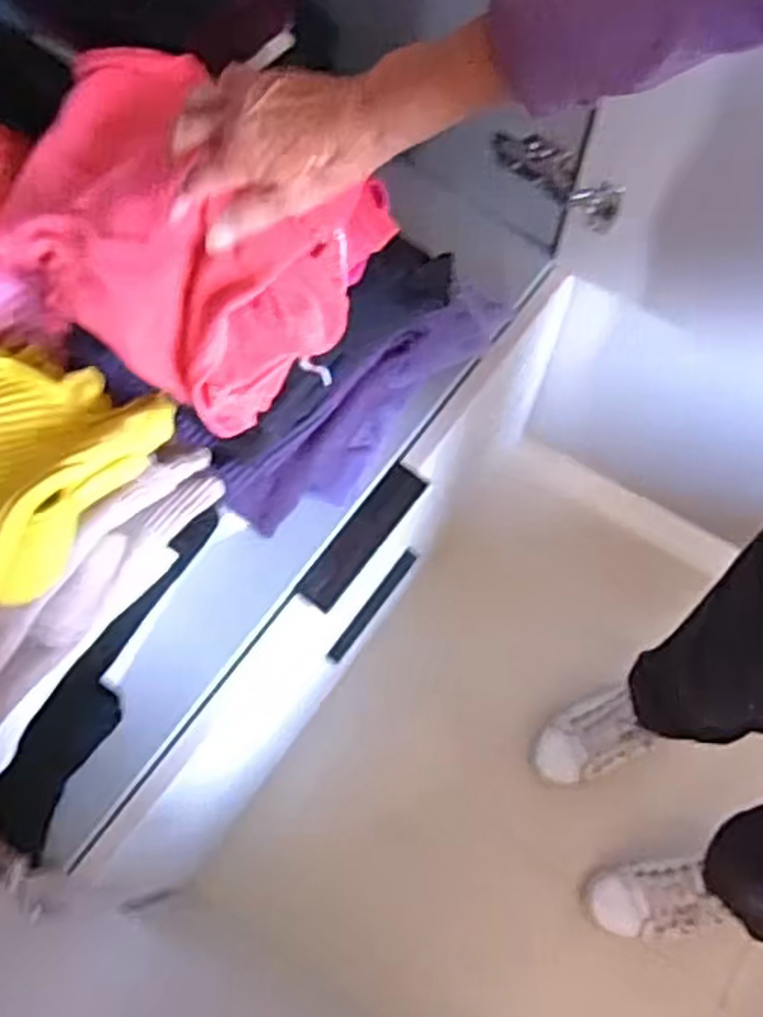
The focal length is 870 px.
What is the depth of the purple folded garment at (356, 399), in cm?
73.3
